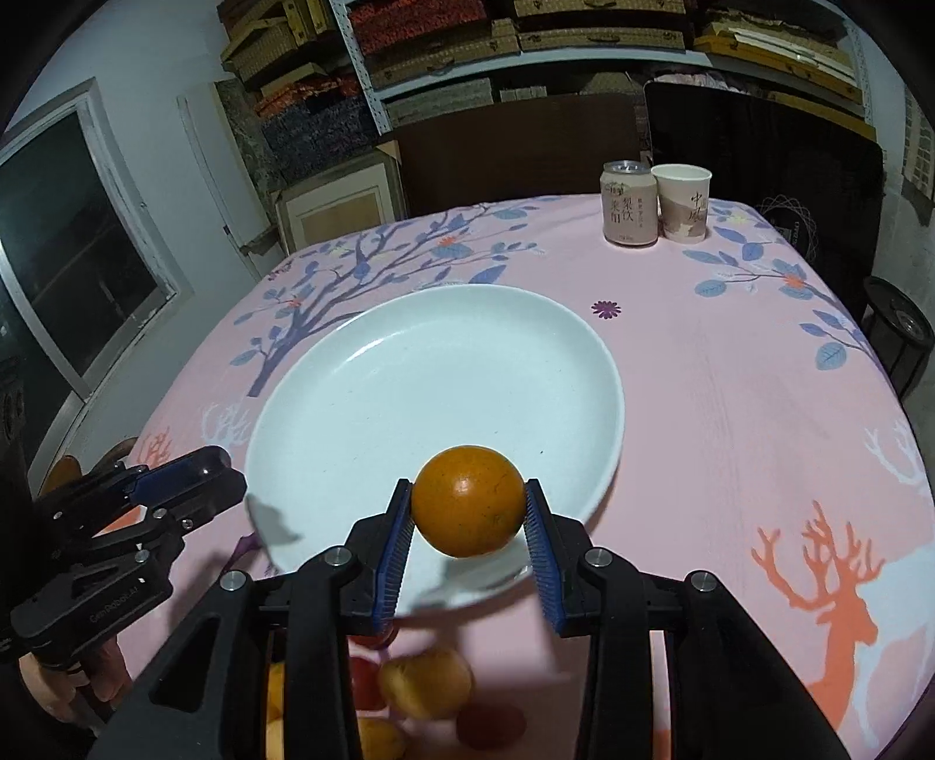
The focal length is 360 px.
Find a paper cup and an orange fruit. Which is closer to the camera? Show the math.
Paper cup: at (682, 202), depth: about 29.5 cm
Orange fruit: at (468, 507), depth: about 10.5 cm
Comparison: 10.5 < 29.5
Closer: orange fruit
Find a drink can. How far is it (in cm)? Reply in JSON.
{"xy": [630, 202], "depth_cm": 30.9}
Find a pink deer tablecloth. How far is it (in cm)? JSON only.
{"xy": [760, 410], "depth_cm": 18.3}
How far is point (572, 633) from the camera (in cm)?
6.4
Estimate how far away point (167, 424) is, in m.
0.340
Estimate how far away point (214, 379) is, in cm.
37.8
